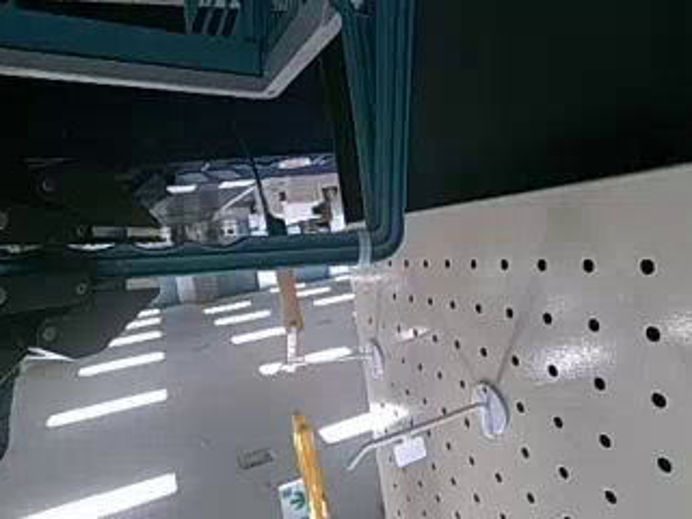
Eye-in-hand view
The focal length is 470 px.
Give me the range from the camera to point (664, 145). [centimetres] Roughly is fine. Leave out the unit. 20
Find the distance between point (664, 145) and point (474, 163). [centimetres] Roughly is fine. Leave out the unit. 13
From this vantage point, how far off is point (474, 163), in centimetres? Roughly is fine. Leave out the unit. 32
